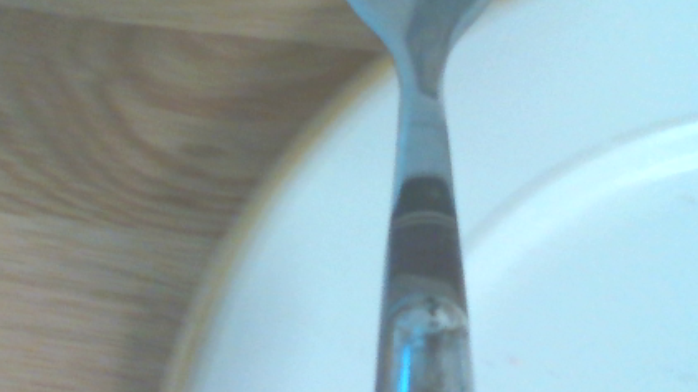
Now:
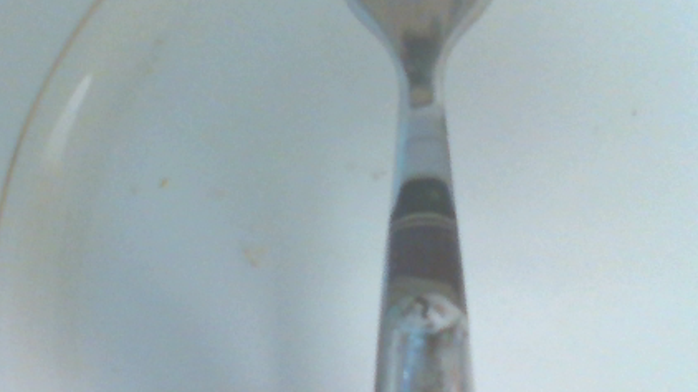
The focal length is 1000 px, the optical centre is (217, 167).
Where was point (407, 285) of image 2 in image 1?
moved
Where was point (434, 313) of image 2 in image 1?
moved
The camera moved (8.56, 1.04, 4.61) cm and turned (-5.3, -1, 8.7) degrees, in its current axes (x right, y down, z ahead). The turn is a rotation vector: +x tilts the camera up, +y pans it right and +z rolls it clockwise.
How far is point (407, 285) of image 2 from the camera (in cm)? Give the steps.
In image 1: it moved, so can't triangulate
Depth by eye ≈ 13.1 cm
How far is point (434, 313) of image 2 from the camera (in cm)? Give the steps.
In image 1: it moved, so can't triangulate
Depth by eye ≈ 12.9 cm
